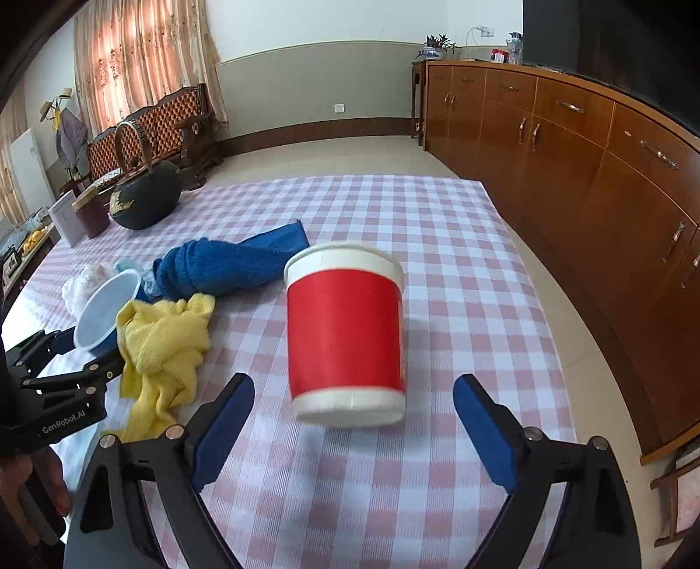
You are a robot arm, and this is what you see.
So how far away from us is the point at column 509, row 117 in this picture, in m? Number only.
0.819
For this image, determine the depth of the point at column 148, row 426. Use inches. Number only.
4.7
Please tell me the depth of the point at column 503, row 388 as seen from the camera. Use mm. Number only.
143
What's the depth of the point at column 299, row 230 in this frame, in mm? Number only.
266
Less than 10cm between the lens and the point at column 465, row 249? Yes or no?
no
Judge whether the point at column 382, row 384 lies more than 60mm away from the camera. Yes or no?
yes
